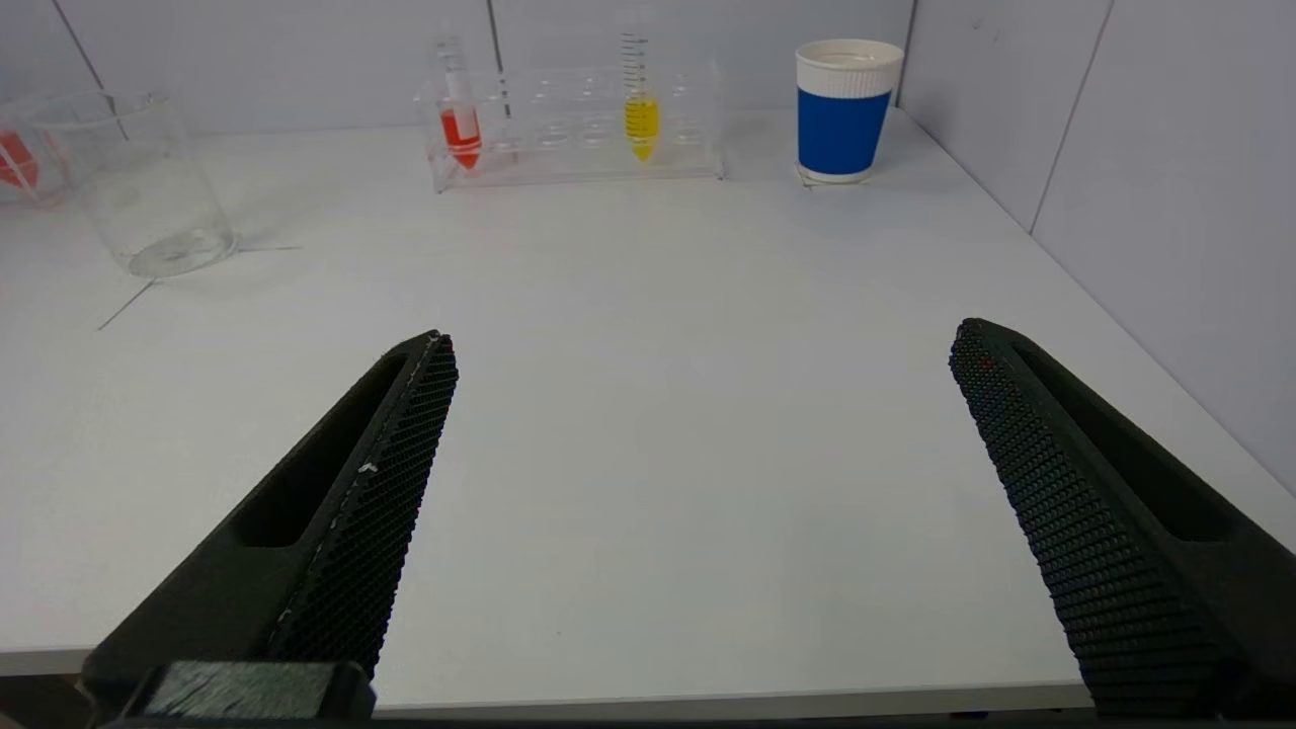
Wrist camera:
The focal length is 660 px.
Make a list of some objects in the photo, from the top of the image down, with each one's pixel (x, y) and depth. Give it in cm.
1. blue paper cup: [845, 87], 46.3 cm
2. tube with yellow liquid: [641, 110], 50.9 cm
3. tube with red liquid: [458, 113], 51.5 cm
4. clear test tube rack: [544, 126], 54.4 cm
5. clear glass beaker: [130, 163], 40.1 cm

